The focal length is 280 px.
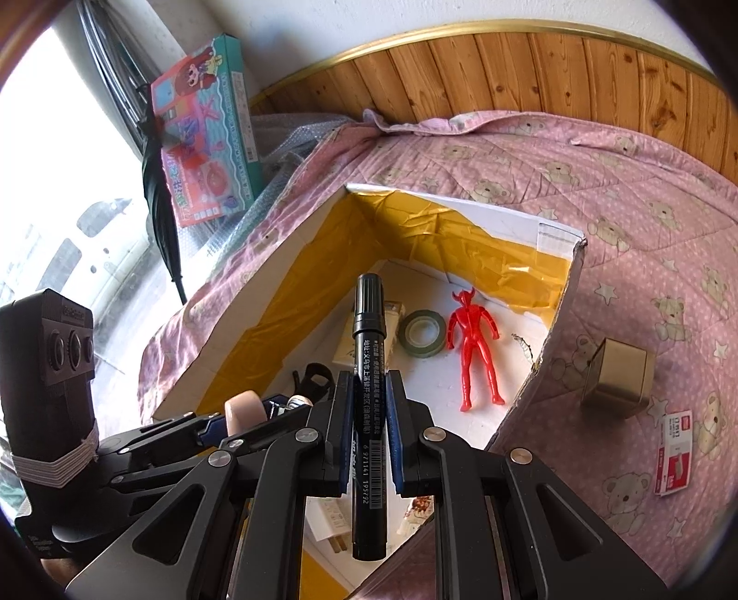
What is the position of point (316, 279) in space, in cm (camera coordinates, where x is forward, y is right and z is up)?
(29.2, -5.0, 2.7)

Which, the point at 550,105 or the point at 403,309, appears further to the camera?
the point at 550,105

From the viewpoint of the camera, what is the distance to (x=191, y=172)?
58.8 centimetres

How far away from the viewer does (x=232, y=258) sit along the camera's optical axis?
1.734 feet

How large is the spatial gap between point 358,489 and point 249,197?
26.34 inches

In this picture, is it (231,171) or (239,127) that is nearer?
(239,127)

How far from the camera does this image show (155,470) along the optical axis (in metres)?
0.077

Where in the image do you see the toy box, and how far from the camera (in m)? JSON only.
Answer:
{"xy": [207, 139], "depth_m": 0.532}

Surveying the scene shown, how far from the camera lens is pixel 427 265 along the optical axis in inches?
11.76

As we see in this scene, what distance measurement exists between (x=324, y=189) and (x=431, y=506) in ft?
1.753

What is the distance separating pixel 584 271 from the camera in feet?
0.771

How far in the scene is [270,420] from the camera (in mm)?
124

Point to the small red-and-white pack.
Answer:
(674,453)

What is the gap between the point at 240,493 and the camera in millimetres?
62

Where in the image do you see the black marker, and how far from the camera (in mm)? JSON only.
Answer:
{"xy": [369, 379], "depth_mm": 118}

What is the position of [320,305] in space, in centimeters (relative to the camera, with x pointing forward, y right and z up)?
(30.7, -4.8, 0.0)

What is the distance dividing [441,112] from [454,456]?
23.76 inches

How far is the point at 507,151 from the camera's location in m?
0.374

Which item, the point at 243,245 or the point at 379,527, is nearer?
the point at 379,527

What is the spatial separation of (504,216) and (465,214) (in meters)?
0.034
